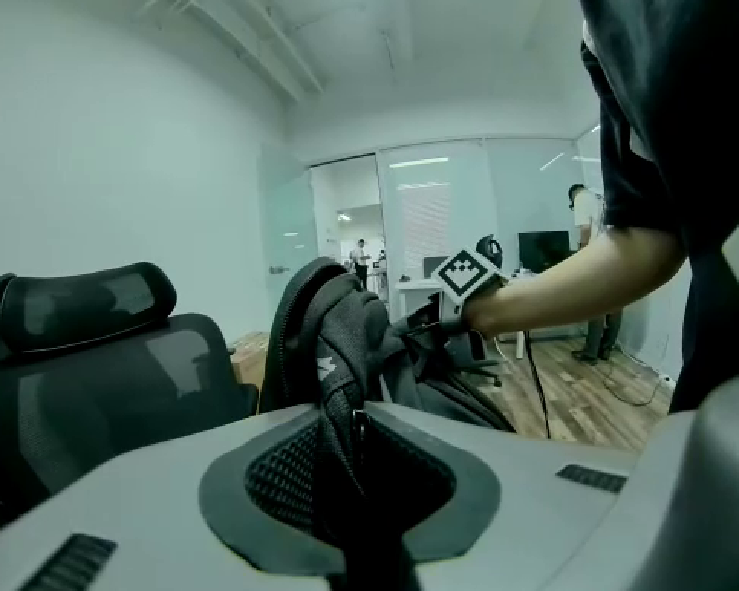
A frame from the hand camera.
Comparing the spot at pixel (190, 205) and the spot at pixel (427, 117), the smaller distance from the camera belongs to the spot at pixel (190, 205).
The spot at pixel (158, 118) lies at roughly 1.02 m from the camera.
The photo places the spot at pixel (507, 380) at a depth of 1.90 m.
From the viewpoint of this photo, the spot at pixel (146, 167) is 1.02 m away.
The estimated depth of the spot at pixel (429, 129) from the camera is 2.71 m.
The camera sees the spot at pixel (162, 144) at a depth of 1.11 m.
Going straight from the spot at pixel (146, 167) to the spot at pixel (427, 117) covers 3.26 m.
